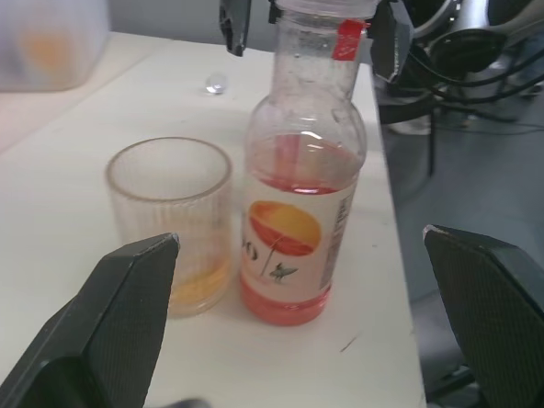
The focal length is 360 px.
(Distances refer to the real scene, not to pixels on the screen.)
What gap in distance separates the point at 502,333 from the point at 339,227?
13.3cm

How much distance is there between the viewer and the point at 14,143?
0.389 meters

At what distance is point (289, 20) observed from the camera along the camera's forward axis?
6.06 inches

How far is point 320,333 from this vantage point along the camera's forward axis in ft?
0.747

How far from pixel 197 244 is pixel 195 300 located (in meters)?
0.046

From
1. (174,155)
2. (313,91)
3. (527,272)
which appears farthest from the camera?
(174,155)

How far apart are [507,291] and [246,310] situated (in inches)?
7.50

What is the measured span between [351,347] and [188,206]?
5.16 inches

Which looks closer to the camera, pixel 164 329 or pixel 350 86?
pixel 164 329

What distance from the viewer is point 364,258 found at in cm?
28.3

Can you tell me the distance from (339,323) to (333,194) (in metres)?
0.098

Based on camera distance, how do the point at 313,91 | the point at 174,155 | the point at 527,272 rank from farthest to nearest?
the point at 174,155
the point at 313,91
the point at 527,272

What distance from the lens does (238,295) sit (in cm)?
24.9

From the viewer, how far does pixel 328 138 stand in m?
0.172

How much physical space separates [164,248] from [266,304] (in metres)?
0.147

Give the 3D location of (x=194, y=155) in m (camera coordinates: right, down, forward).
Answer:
(-0.050, -0.031, 0.231)

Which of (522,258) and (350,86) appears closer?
(522,258)

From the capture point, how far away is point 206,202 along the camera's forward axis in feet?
0.634

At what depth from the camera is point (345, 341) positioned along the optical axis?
22.4 centimetres

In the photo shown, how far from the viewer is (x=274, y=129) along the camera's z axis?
0.583 feet

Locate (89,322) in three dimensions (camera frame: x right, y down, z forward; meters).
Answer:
(-0.031, 0.020, 0.060)

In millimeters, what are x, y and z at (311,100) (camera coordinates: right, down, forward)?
(19, -48, 169)
